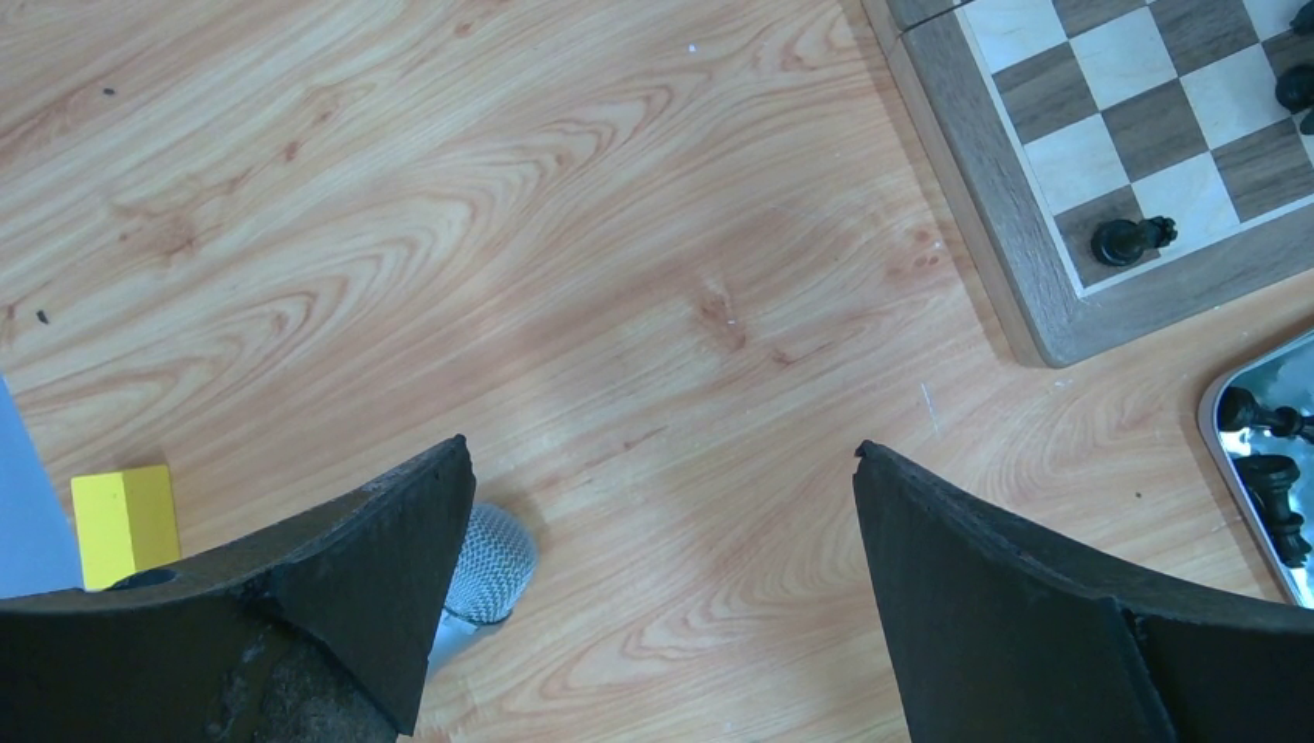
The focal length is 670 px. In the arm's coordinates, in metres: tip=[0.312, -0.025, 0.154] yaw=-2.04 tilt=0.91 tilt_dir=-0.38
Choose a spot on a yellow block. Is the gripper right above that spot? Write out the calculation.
Yellow block: at (124, 519)
Going straight down, the gripper lands at: (702, 424)
Gap right in the image ≈ -0.251 m
Gap up in the image ≈ -0.044 m
Image right, in the arm's axes = (cos(yaw), sin(yaw)) = (cos(-2.04), sin(-2.04)) = (-0.452, -0.892)
Image up, in the arm's axes = (-sin(yaw), cos(yaw)) = (0.892, -0.452)
Move = gap right * image right + gap up * image up = -0.251 * (-0.452, -0.892) + (-0.044) * (0.892, -0.452) = (0.074, 0.244) m
Target = tip + move = (0.312, -0.025) + (0.074, 0.244) = (0.386, 0.219) m
Distance to move = sqrt(0.074^2 + 0.244^2) = 0.255 m
Lined up (within 0.02 m)? 0.255 >= 0.02, so no
